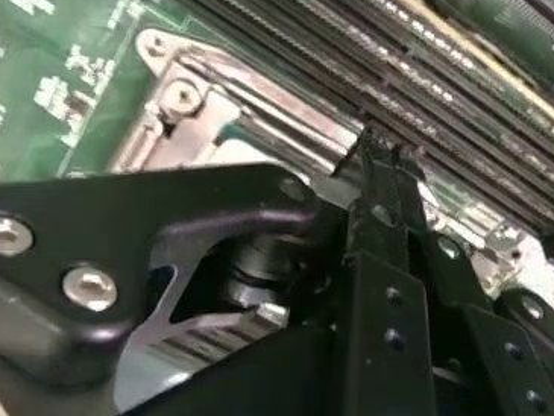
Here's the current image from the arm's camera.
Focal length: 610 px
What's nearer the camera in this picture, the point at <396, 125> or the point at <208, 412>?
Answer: The point at <208, 412>
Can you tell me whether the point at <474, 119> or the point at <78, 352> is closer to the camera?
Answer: The point at <78, 352>
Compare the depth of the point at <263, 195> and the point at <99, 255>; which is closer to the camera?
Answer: The point at <99, 255>
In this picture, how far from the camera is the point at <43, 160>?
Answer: 7.5 in
